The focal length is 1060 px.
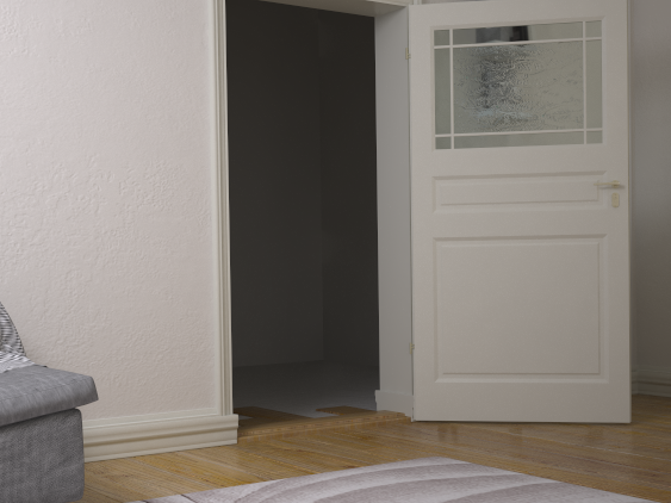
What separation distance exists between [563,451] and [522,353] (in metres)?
0.86

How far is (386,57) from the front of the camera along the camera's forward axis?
5.74 meters

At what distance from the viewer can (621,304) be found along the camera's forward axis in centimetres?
538

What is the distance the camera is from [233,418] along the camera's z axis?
489cm

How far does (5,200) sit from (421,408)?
7.88 ft

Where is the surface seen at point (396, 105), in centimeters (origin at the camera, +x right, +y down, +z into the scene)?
(32, -77, 568)

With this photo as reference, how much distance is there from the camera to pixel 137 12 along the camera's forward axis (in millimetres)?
4689

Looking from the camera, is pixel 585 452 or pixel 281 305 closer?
pixel 585 452

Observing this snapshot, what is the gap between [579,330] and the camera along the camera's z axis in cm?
541

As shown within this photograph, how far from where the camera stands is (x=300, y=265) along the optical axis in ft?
30.4

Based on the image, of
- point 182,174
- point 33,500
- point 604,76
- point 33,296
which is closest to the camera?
point 33,500

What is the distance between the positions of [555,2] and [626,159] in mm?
864

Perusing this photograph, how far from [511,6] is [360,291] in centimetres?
387

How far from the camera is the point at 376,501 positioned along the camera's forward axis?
366 cm

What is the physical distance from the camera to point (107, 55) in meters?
4.60

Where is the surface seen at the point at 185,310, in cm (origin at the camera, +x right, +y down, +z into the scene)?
(-69, 27, 480)

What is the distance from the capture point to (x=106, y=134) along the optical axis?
4.59 meters

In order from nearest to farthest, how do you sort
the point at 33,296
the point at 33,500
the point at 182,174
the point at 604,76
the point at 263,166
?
the point at 33,500
the point at 33,296
the point at 182,174
the point at 604,76
the point at 263,166

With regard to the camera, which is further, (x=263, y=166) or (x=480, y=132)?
(x=263, y=166)

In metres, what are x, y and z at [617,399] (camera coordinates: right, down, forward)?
(1.42, 0.75, 5.37)

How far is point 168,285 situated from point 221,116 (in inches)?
32.7

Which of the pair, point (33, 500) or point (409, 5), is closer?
point (33, 500)

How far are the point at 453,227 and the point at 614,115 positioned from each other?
0.97 meters
